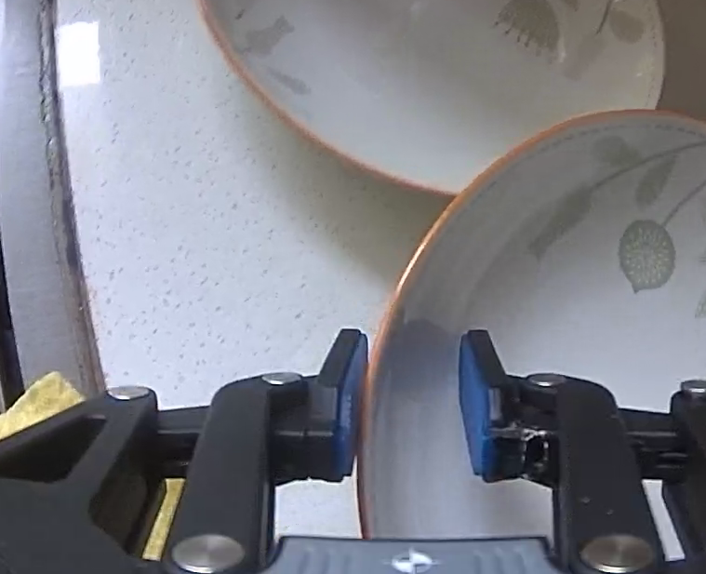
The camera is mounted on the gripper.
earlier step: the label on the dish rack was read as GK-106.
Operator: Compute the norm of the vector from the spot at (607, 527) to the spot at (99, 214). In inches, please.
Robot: That's roughly 7.2 inches.
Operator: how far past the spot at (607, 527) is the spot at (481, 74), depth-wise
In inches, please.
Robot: 7.3 inches, approximately.
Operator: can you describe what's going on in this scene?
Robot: two pale dishes with orange rims and leafy, plant-like patterns sit on a white speckled surface, one overlapping the other in view. a black gripper with blue pads has its fingers on either side of the nearer dish's rim. there's a worn metal edge on the left and a bit of something yellow near the bottom left.
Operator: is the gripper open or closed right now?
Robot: it's open
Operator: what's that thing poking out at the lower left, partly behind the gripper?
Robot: it's something yellow with a slightly rough surface, like a sponge or cleaning cloth.
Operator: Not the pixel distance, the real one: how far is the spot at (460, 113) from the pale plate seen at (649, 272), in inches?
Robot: Somewhere around 3.7 inches.
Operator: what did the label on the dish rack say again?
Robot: GK-106
